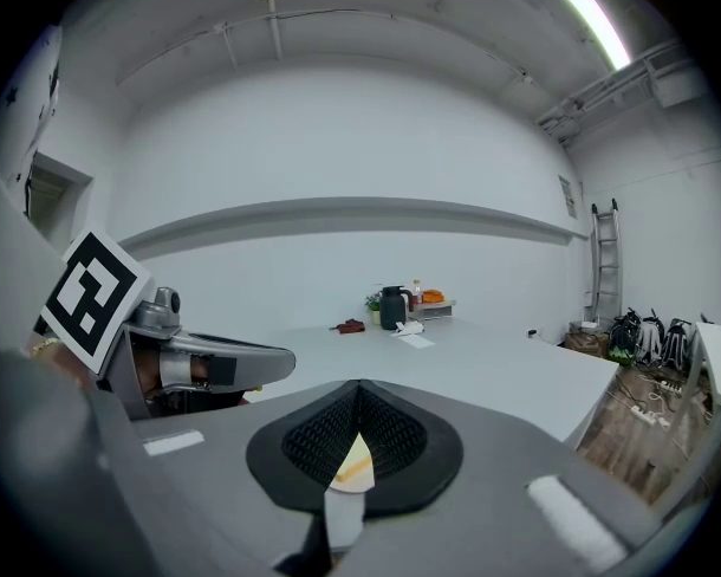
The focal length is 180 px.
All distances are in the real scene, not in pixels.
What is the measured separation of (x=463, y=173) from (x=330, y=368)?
1.430m

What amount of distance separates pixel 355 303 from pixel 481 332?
0.702 metres

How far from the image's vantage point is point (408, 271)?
1.133 metres

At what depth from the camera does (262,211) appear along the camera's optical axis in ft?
3.106

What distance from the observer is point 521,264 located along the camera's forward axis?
1.275 meters

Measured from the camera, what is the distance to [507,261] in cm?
125.1

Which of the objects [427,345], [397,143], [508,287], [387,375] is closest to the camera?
[387,375]

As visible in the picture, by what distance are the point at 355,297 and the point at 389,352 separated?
0.526 metres

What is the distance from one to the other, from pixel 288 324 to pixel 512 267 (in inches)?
70.87

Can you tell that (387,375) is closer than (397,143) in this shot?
Yes

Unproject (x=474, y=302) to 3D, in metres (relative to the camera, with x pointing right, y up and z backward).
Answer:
(0.855, -0.102, -1.204)

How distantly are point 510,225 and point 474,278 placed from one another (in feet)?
2.226

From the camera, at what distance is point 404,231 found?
3.704ft

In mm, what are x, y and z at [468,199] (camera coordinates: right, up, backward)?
(731, 605, -1026)

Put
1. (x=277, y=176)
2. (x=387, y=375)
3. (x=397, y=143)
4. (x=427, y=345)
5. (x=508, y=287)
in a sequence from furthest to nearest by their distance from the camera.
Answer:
(x=508, y=287) → (x=397, y=143) → (x=277, y=176) → (x=427, y=345) → (x=387, y=375)

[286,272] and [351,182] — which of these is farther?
[286,272]

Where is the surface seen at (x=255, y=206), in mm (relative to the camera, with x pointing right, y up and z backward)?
(-593, 466, -878)

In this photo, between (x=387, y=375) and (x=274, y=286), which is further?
(x=274, y=286)

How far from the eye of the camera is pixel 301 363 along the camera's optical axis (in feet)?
1.850

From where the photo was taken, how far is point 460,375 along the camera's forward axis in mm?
401

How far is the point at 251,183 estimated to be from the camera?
84.0 centimetres

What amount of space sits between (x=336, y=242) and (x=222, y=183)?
31.13 inches

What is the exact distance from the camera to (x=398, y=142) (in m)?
0.957
